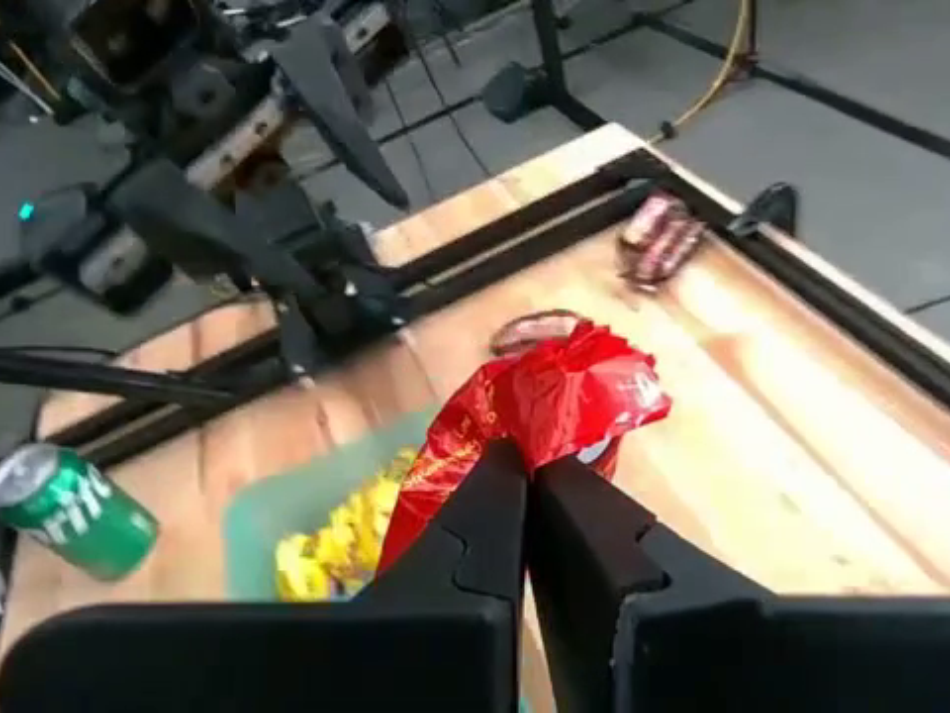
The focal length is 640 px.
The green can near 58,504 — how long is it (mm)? 131 millimeters.
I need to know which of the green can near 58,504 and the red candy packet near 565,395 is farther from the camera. The green can.
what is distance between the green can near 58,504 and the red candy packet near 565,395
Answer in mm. 494 millimeters.
